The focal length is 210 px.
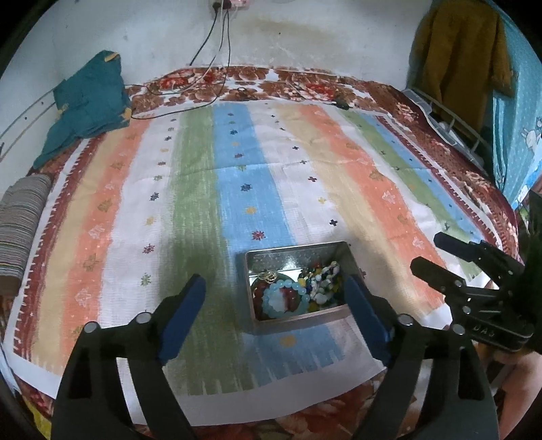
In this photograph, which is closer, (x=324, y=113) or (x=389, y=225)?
(x=389, y=225)

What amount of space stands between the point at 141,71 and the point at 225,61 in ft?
1.387

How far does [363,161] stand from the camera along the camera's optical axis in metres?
0.516

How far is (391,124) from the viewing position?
2.599 ft

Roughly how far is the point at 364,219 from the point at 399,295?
16.5 cm

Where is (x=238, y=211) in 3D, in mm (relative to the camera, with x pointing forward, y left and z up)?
(365, 63, 22)

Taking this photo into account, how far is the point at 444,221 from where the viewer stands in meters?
0.416

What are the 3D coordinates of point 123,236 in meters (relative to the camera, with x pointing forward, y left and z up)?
(0.293, 0.264, -0.023)

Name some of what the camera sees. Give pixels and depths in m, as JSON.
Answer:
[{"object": "striped cloth", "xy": [236, 169], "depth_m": 0.432}]

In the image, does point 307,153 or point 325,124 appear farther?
point 325,124

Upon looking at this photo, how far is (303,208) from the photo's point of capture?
0.384m

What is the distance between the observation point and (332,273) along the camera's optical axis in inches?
11.58

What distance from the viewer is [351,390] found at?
0.177 metres

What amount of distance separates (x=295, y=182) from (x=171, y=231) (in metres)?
0.257

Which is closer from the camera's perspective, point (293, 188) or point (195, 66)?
point (293, 188)

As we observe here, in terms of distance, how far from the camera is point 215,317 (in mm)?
242

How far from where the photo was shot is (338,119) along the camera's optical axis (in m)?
0.675

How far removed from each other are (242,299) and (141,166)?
38.5 cm
